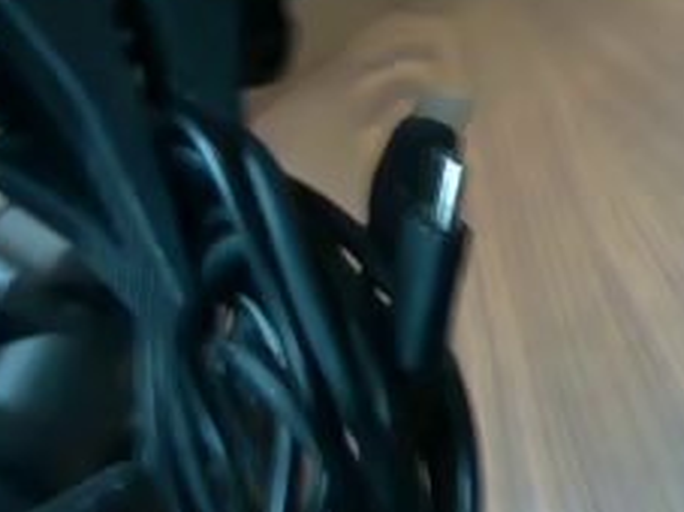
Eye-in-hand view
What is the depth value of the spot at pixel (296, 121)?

878 millimetres

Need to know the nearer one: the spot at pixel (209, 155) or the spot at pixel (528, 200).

The spot at pixel (209, 155)

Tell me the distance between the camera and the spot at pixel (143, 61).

161 millimetres

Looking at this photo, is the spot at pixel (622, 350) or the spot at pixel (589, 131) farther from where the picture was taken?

The spot at pixel (589, 131)

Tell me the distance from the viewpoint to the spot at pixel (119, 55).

153 millimetres

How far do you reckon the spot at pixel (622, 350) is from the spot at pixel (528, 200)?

145 millimetres

